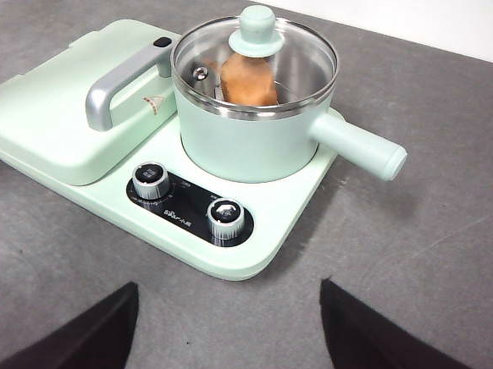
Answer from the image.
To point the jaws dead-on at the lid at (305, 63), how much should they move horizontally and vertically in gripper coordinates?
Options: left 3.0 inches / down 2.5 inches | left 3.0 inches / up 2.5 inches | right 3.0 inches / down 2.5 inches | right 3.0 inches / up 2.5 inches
right 3.0 inches / up 2.5 inches
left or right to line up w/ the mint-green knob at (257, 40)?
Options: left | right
right
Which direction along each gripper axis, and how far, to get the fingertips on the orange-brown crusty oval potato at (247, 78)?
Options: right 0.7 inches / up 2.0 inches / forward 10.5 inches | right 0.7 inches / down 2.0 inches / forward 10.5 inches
right 0.7 inches / up 2.0 inches / forward 10.5 inches
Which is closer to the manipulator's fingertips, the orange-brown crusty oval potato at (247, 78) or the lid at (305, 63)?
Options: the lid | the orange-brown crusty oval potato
the orange-brown crusty oval potato
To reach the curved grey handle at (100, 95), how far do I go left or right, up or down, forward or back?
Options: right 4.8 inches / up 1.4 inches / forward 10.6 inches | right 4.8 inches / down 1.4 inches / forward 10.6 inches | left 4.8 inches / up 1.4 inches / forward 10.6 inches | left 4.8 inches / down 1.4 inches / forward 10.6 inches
left 4.8 inches / up 1.4 inches / forward 10.6 inches
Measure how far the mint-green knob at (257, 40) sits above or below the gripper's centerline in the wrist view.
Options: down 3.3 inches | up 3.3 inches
up 3.3 inches
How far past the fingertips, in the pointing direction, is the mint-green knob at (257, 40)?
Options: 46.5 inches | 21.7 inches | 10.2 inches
10.2 inches
